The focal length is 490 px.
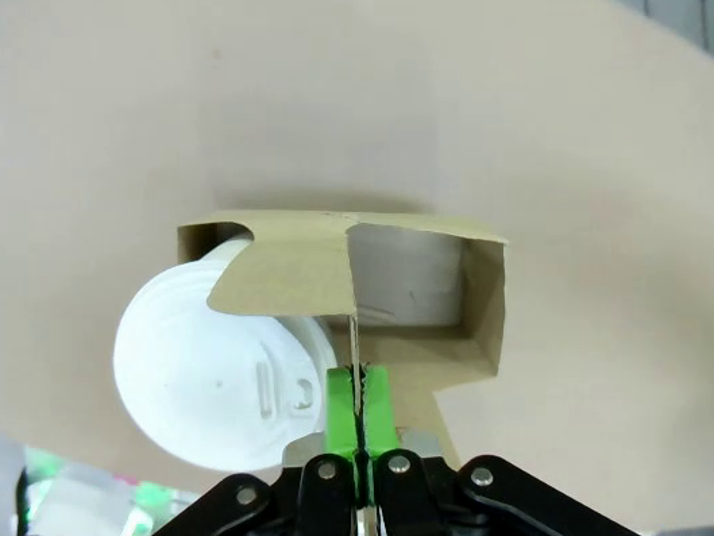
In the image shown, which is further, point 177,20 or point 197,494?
point 197,494

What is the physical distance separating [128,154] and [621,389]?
0.555 metres

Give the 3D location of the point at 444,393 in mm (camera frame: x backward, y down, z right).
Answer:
(-459, 121, 86)

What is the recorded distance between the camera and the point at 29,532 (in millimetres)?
454

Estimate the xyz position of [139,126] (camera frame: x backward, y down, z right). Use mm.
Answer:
(-398, -129, -194)

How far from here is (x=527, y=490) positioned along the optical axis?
0.308ft

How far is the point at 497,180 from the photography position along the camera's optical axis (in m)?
0.428

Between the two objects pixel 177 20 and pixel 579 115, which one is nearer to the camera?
pixel 177 20

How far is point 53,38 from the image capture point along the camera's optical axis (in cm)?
37.5

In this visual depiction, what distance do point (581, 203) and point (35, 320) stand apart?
55.3cm

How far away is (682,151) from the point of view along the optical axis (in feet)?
1.425

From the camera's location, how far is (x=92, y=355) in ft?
1.410

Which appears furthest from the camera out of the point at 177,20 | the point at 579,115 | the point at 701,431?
the point at 701,431

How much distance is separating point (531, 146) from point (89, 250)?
423mm

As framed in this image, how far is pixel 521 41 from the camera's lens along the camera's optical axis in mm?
406

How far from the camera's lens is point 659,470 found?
1.645ft

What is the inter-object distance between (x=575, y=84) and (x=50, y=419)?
25.10 inches

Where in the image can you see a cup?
[217, 373]
